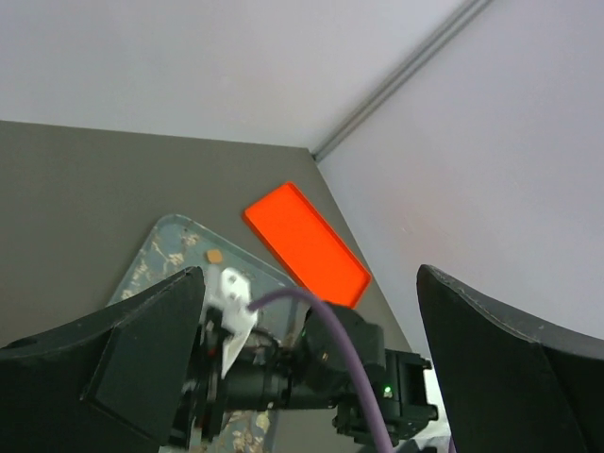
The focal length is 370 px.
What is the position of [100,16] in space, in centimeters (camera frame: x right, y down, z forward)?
(-27.7, -28.3, 49.0)

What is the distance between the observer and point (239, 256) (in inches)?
28.01

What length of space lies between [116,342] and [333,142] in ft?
3.370

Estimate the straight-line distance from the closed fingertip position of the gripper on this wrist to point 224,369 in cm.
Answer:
18.0

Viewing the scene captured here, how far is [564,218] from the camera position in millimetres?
720

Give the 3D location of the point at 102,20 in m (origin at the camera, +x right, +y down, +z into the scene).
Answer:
(-0.278, -0.281, 0.496)

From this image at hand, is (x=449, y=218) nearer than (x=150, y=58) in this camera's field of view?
No

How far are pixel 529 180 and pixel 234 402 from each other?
0.728 m

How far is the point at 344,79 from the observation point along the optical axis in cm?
86.1

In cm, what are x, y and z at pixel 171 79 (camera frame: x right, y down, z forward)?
(-23.6, -25.7, 63.9)

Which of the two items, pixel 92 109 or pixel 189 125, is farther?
pixel 189 125

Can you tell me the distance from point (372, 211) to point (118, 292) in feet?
2.227

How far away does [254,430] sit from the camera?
562mm

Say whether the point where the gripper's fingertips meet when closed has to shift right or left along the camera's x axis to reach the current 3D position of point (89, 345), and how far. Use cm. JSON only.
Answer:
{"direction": "left", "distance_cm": 4.5}

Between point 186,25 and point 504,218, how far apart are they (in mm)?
717

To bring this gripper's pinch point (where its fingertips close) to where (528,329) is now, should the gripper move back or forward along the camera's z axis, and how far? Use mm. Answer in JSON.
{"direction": "back", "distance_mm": 67}

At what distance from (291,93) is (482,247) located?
553mm

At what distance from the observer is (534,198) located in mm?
752

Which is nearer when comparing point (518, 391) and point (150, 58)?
point (518, 391)

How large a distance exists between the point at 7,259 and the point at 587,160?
3.145 ft

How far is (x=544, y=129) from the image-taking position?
28.78 inches

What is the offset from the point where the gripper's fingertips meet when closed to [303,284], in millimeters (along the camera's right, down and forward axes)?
(-8, 102, 631)

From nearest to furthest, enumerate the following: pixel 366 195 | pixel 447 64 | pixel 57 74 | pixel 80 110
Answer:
pixel 57 74, pixel 80 110, pixel 447 64, pixel 366 195

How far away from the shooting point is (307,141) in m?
1.045

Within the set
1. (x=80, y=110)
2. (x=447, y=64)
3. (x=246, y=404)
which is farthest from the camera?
(x=447, y=64)

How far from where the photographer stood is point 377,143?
0.988m

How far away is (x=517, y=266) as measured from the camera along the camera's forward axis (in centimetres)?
78.4
